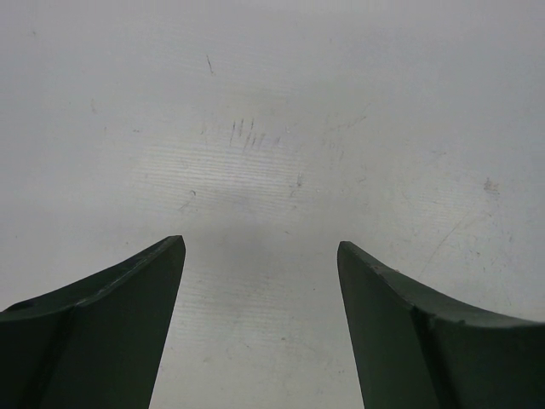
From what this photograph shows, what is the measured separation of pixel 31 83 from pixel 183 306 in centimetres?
23.3

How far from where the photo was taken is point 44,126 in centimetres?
28.5

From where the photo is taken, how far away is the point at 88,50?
0.941 ft

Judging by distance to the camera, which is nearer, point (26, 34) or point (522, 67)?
point (26, 34)

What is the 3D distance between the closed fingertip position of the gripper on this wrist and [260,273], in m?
0.166

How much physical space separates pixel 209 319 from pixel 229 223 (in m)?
0.089

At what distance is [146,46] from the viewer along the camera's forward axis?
0.958ft

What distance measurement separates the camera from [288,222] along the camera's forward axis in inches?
12.23

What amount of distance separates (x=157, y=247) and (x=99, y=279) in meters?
0.034

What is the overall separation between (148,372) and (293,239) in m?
0.212

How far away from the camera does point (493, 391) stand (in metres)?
0.050

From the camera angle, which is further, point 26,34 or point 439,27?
point 439,27

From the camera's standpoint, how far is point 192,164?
30.0cm

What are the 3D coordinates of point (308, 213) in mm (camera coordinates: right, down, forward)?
(35, 5, 313)

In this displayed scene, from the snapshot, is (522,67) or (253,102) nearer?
(253,102)

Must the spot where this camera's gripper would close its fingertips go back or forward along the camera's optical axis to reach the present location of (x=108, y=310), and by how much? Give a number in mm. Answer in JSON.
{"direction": "back", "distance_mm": 66}

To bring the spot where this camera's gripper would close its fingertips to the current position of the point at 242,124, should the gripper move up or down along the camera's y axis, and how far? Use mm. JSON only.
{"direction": "up", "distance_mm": 93}

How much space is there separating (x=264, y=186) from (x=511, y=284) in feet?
0.889

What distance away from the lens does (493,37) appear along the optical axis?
1.071ft

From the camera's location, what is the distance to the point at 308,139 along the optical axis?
0.310 meters

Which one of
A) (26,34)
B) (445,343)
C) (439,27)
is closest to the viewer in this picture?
(445,343)

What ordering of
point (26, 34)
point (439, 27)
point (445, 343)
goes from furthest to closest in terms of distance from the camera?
point (439, 27) → point (26, 34) → point (445, 343)

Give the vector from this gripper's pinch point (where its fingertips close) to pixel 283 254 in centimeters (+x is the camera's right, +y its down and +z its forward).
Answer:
(1.6, 2.6, 16.2)

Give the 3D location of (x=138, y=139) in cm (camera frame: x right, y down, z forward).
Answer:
(-11.7, -6.1, 29.4)

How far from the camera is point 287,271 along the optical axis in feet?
1.024

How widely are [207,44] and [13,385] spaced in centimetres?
29.8

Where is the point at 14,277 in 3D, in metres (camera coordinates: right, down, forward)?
(-0.222, 0.060, 0.287)
